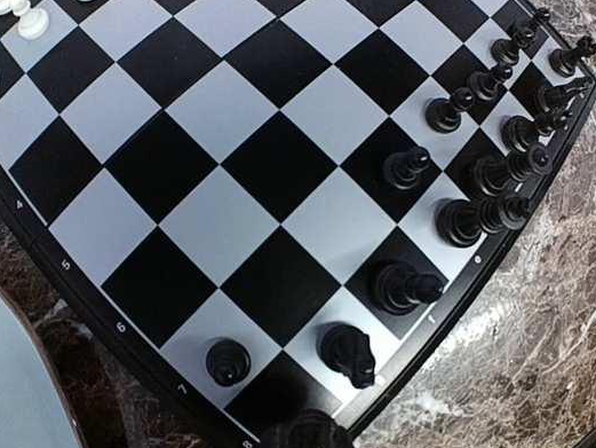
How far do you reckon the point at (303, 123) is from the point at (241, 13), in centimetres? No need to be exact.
6cm
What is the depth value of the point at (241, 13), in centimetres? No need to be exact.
15cm
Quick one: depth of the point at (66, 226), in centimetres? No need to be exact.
13cm
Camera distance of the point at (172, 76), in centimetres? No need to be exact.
14cm
